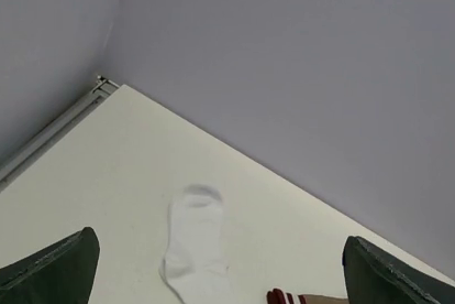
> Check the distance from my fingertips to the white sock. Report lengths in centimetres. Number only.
44.1
